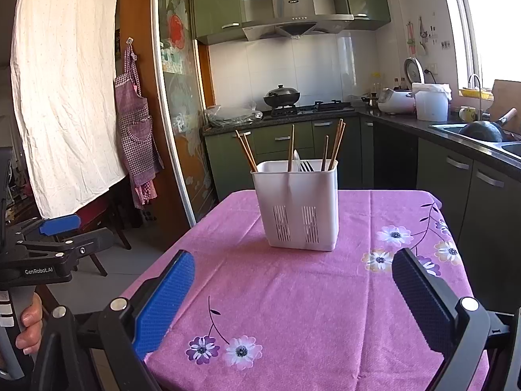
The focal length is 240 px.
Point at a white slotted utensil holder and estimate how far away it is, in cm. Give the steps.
Location: (297, 202)
Endpoints: (259, 205), (337, 204)
Size in the image = √((337 − 259)² + (205 − 204)²) = 78 px
True size ≈ 13.8 cm
Depth = focal length × true size / size in the image = 240 × 13.8 / 78 = 42.5 cm
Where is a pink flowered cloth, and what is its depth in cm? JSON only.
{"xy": [292, 312], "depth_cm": 31.3}
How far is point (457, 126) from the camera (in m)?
1.01
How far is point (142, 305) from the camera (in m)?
0.07
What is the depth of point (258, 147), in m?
1.93
